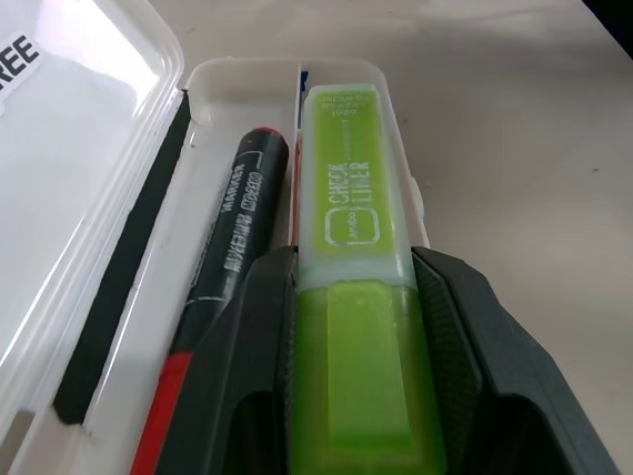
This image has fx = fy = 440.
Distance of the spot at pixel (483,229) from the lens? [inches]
around 5.8in
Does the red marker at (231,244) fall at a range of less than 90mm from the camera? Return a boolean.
false
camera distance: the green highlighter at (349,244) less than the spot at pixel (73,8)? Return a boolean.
true
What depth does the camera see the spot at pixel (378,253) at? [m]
around 0.088m
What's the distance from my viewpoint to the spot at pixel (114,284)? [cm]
around 12.5cm
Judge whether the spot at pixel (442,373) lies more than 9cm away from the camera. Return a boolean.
false
